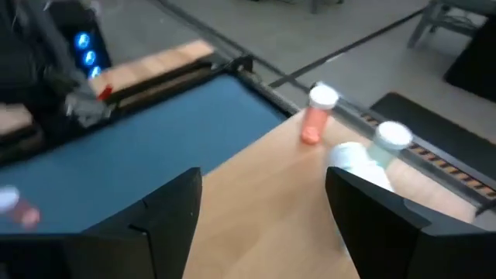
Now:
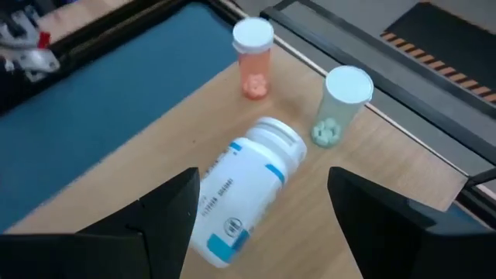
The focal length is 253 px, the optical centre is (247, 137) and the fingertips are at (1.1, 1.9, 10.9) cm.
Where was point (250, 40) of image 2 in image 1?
[322, 100]
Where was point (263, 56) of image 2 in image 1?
[326, 112]
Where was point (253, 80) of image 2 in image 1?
[309, 131]
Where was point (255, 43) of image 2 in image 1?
[325, 102]
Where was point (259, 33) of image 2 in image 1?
[328, 96]
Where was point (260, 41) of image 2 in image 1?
[329, 101]
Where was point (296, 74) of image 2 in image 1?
[337, 129]
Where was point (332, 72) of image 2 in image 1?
[383, 124]
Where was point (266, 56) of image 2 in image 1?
[327, 112]
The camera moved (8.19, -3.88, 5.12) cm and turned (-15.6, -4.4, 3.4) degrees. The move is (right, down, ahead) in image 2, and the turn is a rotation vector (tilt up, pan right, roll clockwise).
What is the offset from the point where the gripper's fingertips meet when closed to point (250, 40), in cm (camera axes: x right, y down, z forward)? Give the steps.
Same point in image 1: (322, 100)
Lens distortion: small
With the camera's turn undone = (322, 100) rotated by (15.6, 4.4, -3.4) degrees = (347, 17)
Parallax in x = 347 - 250 = 97 px
Pixels from centre = 347 - 247 = 100 px
Depth = (focal length × move right - pixels from centre × move ahead) / parallax = (253 × 8.19 - 100 × 5.12) / 97 = (2072.07 - 512) / 97 = 1560.07 / 97 = 16.1 cm
Right of the camera = (x - centre x) × depth / focal length = (250 - 247) × 16.1 / 253 = 0.2 cm
Down from the camera = (y - centre y) × depth / focal length = (40 - 137) × 16.1 / 253 = -6.2 cm
From the fingertips = (right, down, depth) - fingertips = (0.2, -6.2, 16.1) - (1.1, 1.9, 10.9) = (-0.9, -8.1, 5.2) cm
Between the fingers? no
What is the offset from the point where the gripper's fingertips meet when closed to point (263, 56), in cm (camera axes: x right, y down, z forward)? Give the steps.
Same point in image 1: (326, 112)
Lens distortion: small
With the camera's turn undone = (326, 112) rotated by (15.6, 4.4, -3.4) degrees = (351, 31)
Parallax in x = 351 - 263 = 88 px
Pixels from centre = 351 - 247 = 104 px
Depth = (focal length × move right - pixels from centre × move ahead) / parallax = (253 × 8.19 - 104 × 5.12) / 88 = (2072.07 - 532.48) / 88 = 1539.59 / 88 = 17.5 cm
Right of the camera = (x - centre x) × depth / focal length = (263 - 247) × 17.5 / 253 = 1.1 cm
Down from the camera = (y - centre y) × depth / focal length = (56 - 137) × 17.5 / 253 = -5.6 cm
From the fingertips = (right, down, depth) - fingertips = (1.1, -5.6, 17.5) - (1.1, 1.9, 10.9) = (0.0, -7.5, 6.6) cm
Between the fingers? no
